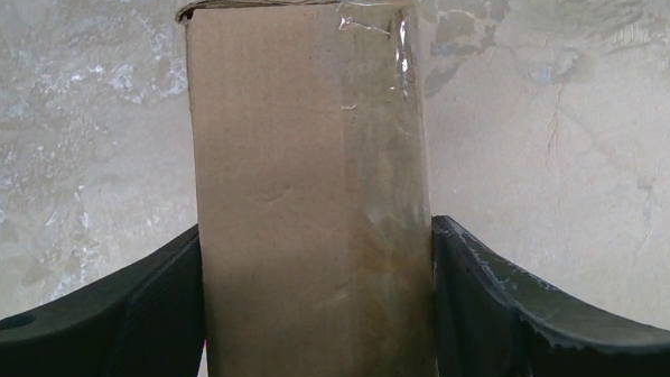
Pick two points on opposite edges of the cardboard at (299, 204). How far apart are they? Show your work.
Real size ~ 5.9 cm
Opposite edges: (199, 212), (427, 196)
Size in pixels = sqrt((427 - 199)**2 + (212 - 196)**2) = 229 px
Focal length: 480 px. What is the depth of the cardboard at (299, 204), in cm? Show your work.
Distance = focal length * real size / size in pixels = 480 * 5.9 / 229 = 12.4 cm
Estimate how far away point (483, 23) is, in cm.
33.1
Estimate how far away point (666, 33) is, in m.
0.358
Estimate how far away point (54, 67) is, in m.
0.280
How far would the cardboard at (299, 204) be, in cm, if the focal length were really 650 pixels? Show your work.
Distance = focal length * real size / size in pixels = 650 * 5.9 / 229 = 16.7 cm
